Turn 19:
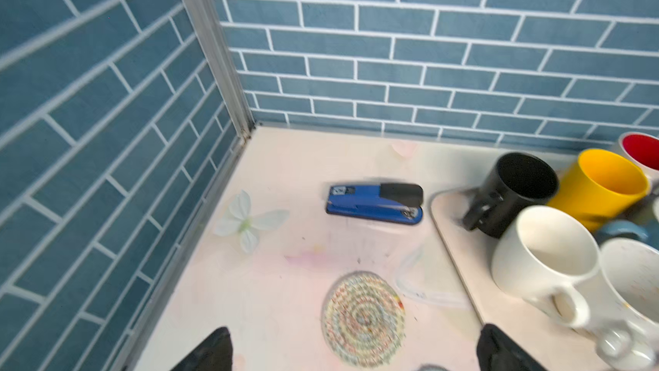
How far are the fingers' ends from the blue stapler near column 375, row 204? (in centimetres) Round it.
31
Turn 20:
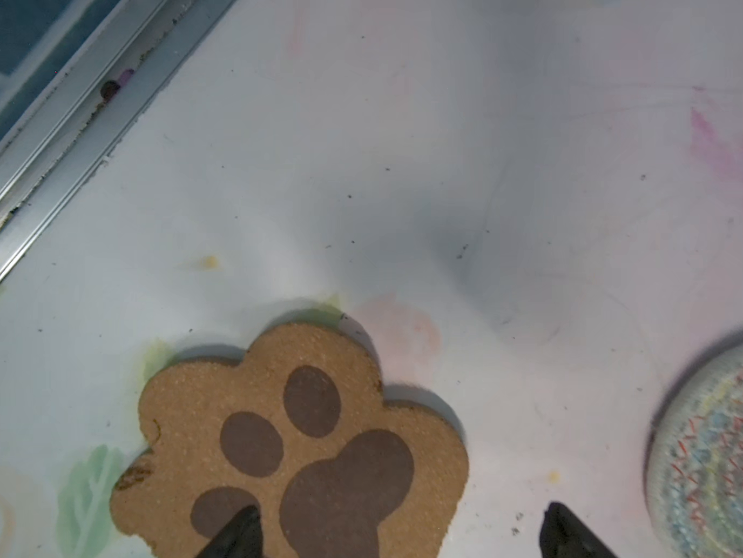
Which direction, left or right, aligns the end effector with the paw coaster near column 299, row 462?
left
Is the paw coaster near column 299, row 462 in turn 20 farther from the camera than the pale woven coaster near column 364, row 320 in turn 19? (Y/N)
N
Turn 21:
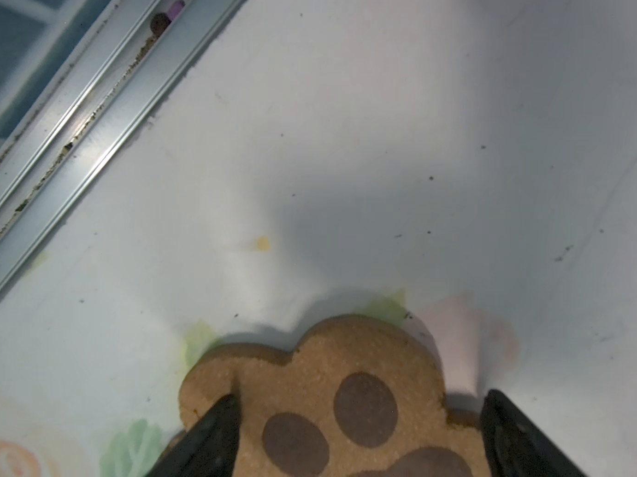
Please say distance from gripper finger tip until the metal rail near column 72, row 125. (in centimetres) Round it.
11
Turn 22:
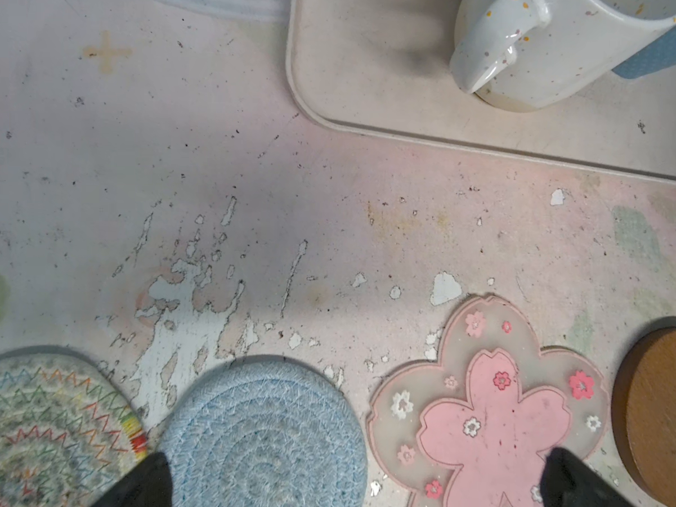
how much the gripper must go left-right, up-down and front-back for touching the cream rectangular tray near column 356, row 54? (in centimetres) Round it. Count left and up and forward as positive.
0, 8, 20
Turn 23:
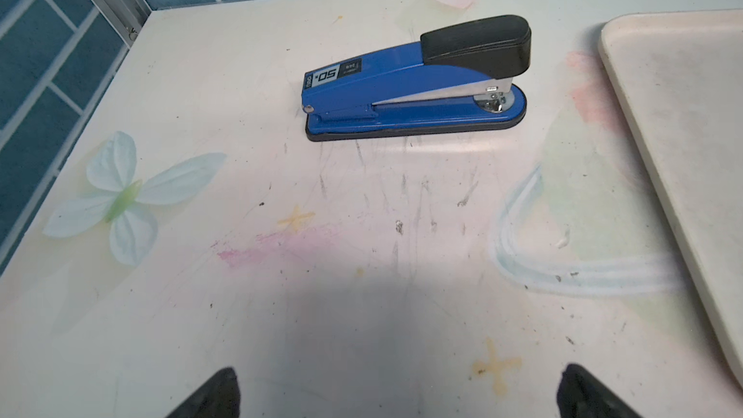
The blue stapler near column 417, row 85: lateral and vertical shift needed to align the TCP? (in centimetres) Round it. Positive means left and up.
-1, 5
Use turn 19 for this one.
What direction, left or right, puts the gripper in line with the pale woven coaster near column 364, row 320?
right
